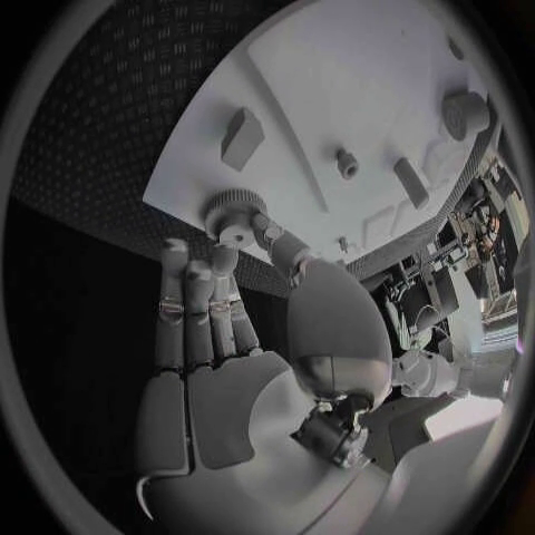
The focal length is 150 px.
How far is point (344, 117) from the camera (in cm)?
6.4
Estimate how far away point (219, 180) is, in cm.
10.5
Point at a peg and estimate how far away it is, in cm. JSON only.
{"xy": [348, 164], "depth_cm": 7.7}
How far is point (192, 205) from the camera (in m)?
0.12
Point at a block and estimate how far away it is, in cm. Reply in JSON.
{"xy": [241, 136], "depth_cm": 5.9}
